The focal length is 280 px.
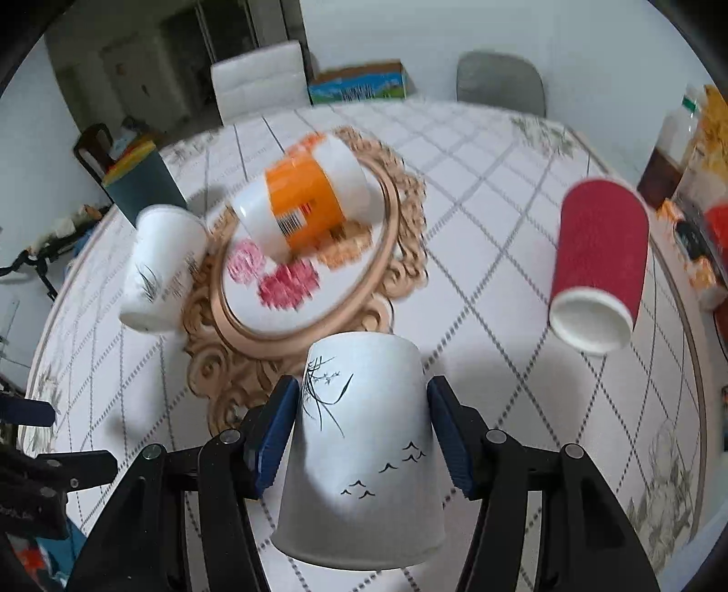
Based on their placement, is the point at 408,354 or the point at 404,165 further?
the point at 404,165

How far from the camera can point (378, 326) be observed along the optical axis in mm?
196

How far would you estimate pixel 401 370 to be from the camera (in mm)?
102

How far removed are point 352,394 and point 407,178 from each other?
0.260 m

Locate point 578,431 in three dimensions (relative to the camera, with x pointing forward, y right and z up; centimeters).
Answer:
(14.0, 15.2, -8.5)

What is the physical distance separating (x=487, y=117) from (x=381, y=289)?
0.415 metres

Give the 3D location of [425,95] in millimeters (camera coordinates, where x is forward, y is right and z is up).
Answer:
(810, 238, 811)

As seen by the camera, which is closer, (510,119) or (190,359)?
(190,359)

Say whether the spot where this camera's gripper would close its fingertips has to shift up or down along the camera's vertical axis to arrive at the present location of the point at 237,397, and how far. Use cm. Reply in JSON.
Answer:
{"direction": "down", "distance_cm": 2.5}

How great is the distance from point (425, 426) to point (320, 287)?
146mm

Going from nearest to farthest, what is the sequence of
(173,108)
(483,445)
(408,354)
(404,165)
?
(483,445) < (408,354) < (404,165) < (173,108)

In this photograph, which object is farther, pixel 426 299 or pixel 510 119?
pixel 510 119

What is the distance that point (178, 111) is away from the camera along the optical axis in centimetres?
284.5

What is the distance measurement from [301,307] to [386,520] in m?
0.165

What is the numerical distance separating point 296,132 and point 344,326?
1.162 ft

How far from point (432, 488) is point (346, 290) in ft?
0.516

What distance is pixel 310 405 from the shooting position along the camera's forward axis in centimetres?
9.7

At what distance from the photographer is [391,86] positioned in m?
0.683

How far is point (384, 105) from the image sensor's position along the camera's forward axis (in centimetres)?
40.7

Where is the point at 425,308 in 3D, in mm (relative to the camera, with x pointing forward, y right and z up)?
(200, 46, 1)

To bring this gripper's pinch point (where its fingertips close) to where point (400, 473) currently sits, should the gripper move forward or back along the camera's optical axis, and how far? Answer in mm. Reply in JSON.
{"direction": "back", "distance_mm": 51}

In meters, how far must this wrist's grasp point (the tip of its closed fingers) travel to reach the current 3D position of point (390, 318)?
0.078

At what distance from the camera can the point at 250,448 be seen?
0.219 feet

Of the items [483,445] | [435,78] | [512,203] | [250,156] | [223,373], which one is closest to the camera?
[483,445]

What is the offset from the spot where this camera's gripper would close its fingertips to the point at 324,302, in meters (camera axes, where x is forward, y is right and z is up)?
(0.080, -0.029, 0.043)

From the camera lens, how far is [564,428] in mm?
143

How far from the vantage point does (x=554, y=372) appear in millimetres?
164
